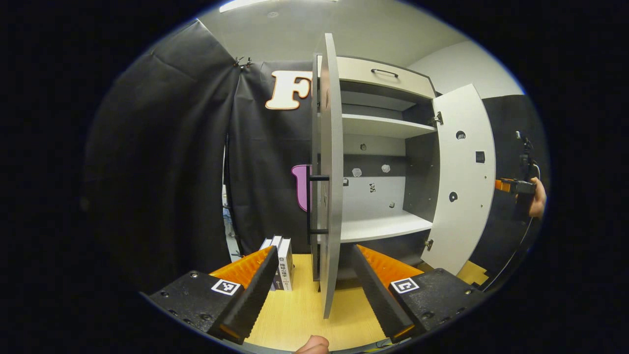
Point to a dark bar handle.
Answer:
(308, 204)

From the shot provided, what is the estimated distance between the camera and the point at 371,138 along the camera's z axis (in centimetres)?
71.4

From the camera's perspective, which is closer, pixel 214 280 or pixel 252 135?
pixel 214 280

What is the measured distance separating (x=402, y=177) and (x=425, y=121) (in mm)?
359

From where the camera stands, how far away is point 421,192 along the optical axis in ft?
1.944

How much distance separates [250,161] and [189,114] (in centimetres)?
40.2

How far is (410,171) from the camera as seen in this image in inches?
27.12

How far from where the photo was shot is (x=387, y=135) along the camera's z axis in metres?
0.683

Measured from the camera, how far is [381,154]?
722 mm

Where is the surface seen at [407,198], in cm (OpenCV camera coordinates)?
(49.3, 11.7, 71.9)

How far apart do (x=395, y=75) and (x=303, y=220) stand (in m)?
0.876

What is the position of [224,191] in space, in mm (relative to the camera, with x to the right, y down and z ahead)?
(-456, 74, 709)

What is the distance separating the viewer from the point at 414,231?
47.4 cm

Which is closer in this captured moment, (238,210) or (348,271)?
(348,271)

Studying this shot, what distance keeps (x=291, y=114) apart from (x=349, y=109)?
28.9 cm

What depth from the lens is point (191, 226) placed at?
47.7 centimetres

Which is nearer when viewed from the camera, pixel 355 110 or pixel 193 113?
pixel 193 113

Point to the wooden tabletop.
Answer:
(300, 314)

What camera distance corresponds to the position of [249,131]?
704 millimetres
